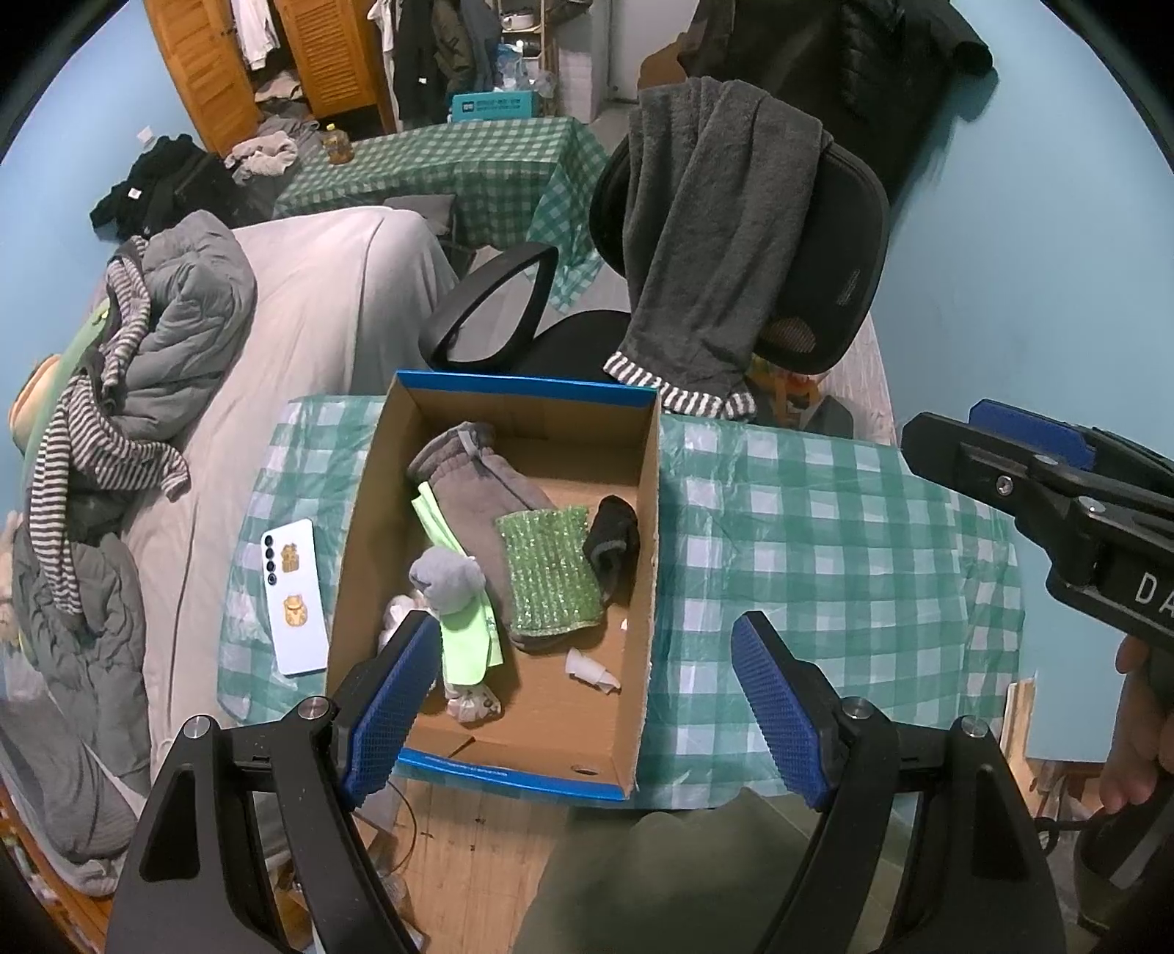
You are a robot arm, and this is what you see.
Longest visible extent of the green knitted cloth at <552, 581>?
Around 0.105 m.

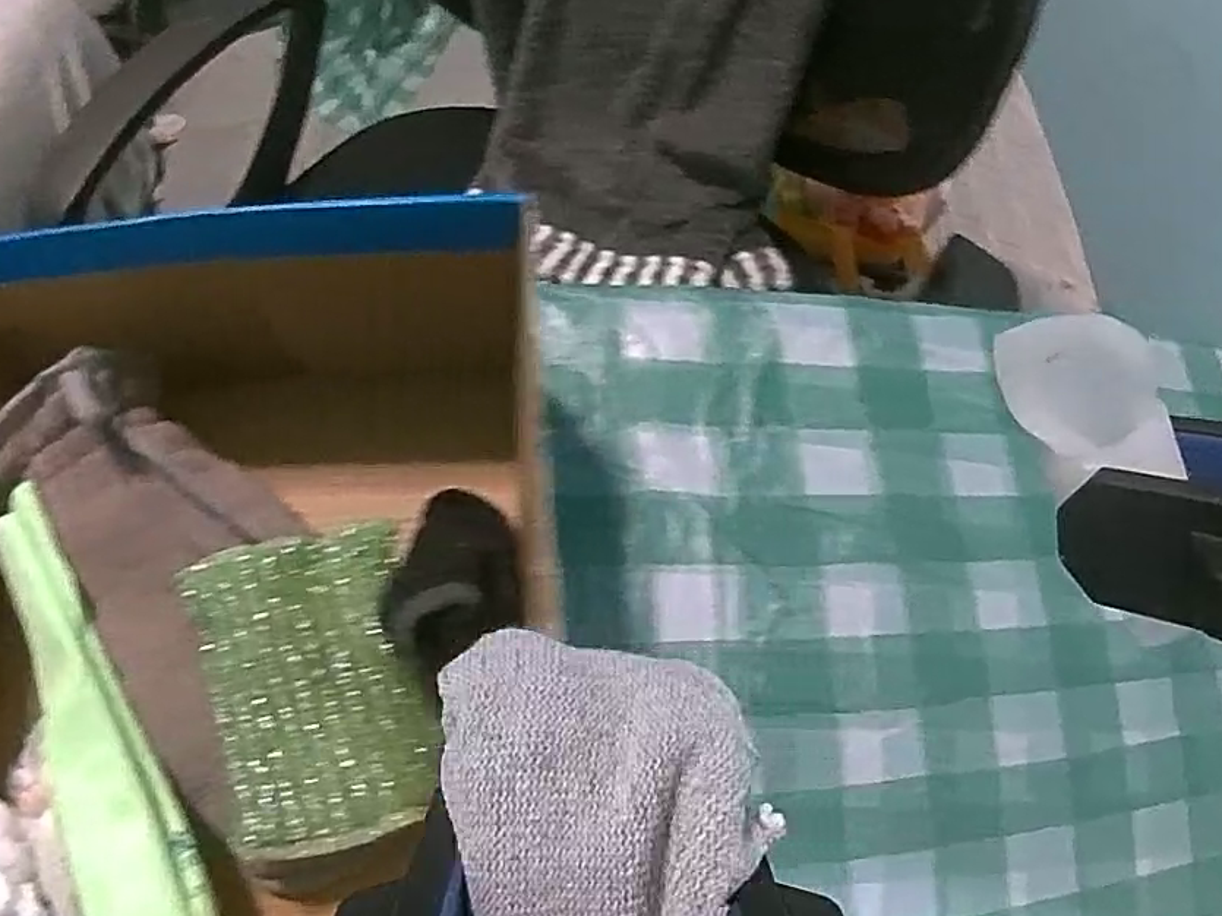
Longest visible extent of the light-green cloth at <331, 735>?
Around 0.105 m.

